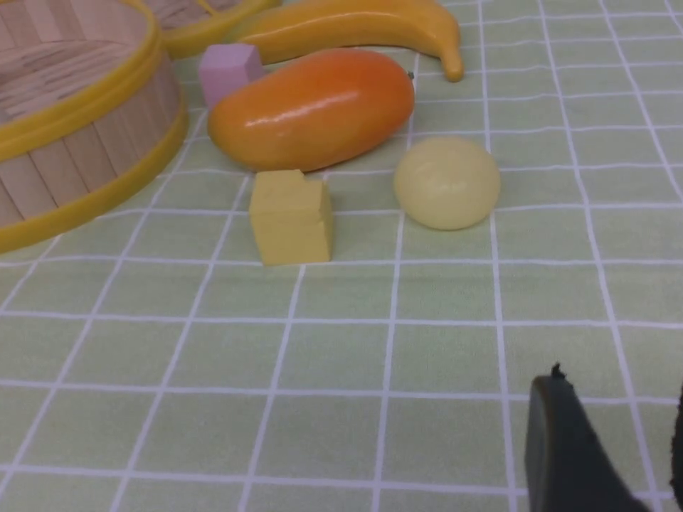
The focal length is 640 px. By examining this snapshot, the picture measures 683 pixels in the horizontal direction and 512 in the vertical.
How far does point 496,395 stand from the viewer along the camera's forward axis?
258 mm

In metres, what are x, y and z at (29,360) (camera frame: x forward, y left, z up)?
(0.309, 0.145, -0.049)

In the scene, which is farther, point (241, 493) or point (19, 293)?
point (19, 293)

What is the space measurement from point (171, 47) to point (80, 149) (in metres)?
0.193

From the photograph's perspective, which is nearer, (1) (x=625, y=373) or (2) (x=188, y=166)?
(1) (x=625, y=373)

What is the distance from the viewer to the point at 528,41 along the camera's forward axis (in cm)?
48.2

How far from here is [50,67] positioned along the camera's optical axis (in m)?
0.479

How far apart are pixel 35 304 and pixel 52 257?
0.036 meters

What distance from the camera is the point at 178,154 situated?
42.6 cm

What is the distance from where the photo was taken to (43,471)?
26.3 centimetres

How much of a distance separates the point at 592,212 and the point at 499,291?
0.247 feet

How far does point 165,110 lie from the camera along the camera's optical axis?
0.414 meters

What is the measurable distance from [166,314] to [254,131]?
0.372ft

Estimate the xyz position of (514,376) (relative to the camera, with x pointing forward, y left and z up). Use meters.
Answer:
(0.263, -0.071, -0.050)

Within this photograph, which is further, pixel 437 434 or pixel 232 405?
pixel 232 405

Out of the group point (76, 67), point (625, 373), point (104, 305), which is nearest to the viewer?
point (625, 373)

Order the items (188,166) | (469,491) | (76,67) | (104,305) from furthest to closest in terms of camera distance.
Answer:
(76,67), (188,166), (104,305), (469,491)

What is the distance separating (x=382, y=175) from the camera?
15.00 inches

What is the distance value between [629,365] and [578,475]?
203 mm

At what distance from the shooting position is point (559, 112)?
40.6cm

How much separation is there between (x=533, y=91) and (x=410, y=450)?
280 mm

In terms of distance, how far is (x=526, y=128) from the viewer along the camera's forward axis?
0.398m

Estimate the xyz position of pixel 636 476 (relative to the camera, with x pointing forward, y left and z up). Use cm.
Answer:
(22.4, -10.5, -7.9)
